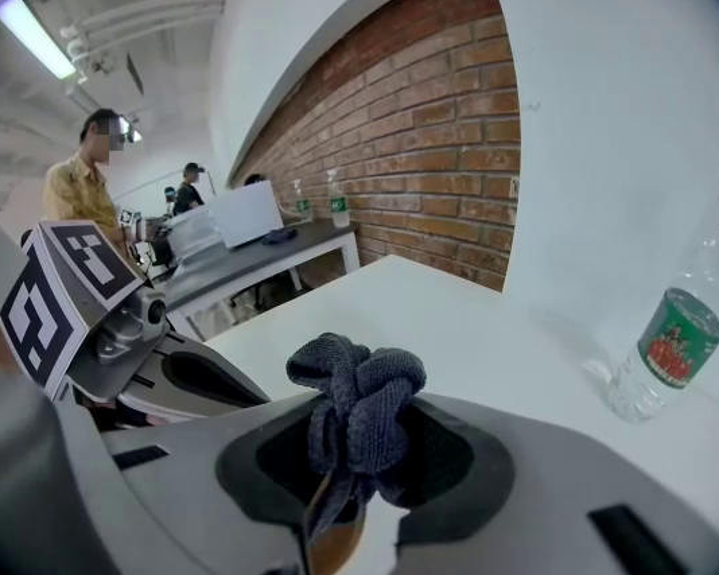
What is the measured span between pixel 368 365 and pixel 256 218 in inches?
37.51

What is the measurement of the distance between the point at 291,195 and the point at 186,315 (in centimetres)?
100.3

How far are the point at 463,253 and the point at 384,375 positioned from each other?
497 mm

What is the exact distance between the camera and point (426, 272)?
0.364m

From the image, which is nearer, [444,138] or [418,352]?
[418,352]

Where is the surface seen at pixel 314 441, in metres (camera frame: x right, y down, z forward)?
(-0.019, 0.064, 0.072)

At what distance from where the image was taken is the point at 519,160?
0.292 meters

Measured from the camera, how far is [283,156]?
1.103 m

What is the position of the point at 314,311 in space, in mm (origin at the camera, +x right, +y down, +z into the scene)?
(-71, 38, 315)

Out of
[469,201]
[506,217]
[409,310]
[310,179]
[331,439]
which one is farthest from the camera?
[310,179]

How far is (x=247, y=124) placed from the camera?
1046mm

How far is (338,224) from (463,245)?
1.604 ft

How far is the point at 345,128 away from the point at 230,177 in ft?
10.296

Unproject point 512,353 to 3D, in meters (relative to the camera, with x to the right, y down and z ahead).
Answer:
(0.167, 0.072, 0.185)

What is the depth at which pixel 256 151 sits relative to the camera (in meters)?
1.472

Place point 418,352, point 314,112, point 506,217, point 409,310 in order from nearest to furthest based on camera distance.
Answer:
1. point 418,352
2. point 409,310
3. point 506,217
4. point 314,112

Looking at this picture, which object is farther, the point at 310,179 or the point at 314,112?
the point at 310,179

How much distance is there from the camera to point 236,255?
75.2 cm

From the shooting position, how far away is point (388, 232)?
68.5 centimetres

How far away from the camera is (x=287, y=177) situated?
118.0cm

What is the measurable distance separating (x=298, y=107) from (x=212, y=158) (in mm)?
3694

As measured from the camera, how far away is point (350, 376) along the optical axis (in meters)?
0.088

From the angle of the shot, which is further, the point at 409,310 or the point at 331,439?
the point at 409,310
